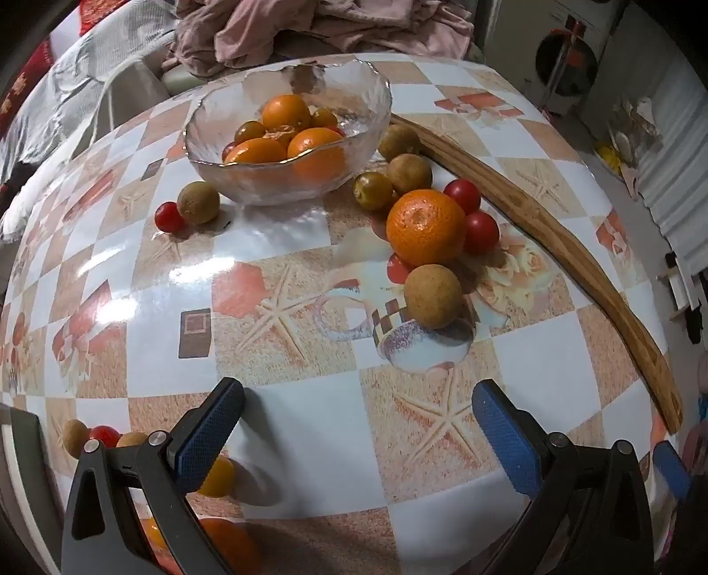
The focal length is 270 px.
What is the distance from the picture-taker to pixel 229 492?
0.303ft

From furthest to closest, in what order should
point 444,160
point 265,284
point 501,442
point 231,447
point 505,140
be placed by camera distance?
point 505,140, point 444,160, point 265,284, point 231,447, point 501,442

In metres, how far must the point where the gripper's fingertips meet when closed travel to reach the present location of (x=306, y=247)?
0.07

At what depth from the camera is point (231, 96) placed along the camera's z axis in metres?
0.14

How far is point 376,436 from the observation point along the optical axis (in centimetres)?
10.4

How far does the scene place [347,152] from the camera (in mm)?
113

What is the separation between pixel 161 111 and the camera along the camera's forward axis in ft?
0.68

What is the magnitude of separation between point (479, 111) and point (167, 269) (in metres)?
0.28

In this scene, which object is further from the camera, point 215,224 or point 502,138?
point 502,138

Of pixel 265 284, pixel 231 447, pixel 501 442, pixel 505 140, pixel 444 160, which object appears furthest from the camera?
pixel 505 140

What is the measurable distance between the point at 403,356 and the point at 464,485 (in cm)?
6.8

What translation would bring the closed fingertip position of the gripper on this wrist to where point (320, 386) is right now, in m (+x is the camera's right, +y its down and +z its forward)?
(-0.015, 0.001, -0.018)

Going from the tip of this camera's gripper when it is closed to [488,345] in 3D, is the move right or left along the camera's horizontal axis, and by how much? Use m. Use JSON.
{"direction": "right", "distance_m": 0.063}

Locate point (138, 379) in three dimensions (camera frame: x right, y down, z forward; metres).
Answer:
(-0.120, 0.042, 0.110)

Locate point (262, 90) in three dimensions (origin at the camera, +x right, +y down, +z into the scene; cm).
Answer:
(-7.2, -16.0, 15.2)

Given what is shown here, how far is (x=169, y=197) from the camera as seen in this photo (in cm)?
15.5

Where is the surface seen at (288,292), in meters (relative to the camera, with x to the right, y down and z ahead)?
(-0.033, -0.005, 0.128)

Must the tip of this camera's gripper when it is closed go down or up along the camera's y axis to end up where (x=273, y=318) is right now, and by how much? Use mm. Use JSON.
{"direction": "up", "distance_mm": 27}

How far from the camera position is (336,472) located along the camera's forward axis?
9.9cm

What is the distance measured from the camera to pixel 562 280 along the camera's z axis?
0.13 m

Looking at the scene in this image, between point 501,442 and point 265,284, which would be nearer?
point 501,442

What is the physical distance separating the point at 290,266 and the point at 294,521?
123 millimetres

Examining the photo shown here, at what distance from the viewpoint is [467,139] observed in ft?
0.57

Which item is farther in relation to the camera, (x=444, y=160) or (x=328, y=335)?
(x=444, y=160)

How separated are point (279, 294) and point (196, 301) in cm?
4.8

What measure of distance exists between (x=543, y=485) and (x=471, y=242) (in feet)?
0.37

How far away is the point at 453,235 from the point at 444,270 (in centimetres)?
1.6
